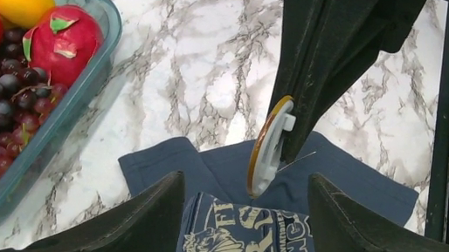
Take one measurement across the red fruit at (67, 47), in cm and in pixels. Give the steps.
Physical size ≈ 7.4 cm
Endpoints: (38, 22), (87, 63)
Size in the image = √((87 - 38)² + (63 - 22)²) = 64 px
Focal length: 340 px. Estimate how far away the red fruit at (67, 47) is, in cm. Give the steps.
Depth = focal length · physical size / size in the image = 340 · 7.4 / 64 = 39.3 cm
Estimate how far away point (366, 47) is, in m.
0.17
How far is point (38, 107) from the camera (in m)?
0.39
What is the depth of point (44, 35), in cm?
40.7
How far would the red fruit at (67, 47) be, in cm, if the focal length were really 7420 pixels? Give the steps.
Depth = focal length · physical size / size in the image = 7420 · 7.4 / 64 = 857.9 cm
